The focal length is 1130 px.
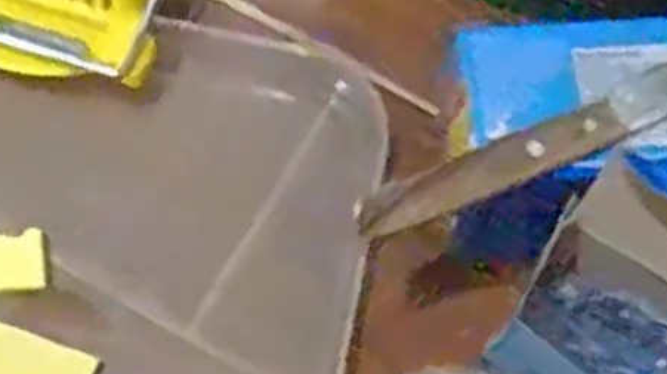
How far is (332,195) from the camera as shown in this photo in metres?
0.508

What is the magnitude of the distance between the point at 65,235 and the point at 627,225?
242 millimetres

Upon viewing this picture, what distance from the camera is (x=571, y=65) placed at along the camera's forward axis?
45.0 centimetres

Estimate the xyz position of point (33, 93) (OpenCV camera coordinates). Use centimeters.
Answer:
(-14.0, -4.3, 51.9)

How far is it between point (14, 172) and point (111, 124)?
0.050m

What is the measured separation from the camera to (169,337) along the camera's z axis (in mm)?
491

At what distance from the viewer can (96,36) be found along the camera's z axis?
1.648ft

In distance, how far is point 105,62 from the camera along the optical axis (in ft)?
1.630

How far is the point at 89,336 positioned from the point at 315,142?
0.437 ft

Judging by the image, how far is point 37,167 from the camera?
51.5 centimetres

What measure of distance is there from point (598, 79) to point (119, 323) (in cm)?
22.6

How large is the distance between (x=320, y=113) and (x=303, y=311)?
0.092 meters

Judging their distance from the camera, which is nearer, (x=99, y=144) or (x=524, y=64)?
(x=524, y=64)

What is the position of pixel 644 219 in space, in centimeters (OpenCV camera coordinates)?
(12.1, 1.3, 45.2)

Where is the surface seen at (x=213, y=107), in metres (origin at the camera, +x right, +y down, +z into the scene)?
(-0.056, -0.037, 0.526)

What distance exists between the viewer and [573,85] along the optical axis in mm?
445

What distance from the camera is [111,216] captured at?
0.512 m

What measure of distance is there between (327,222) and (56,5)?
0.157 metres

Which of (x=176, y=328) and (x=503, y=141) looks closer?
(x=503, y=141)

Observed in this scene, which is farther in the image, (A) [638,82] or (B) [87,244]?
(B) [87,244]

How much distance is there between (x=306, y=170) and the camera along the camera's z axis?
0.513 metres
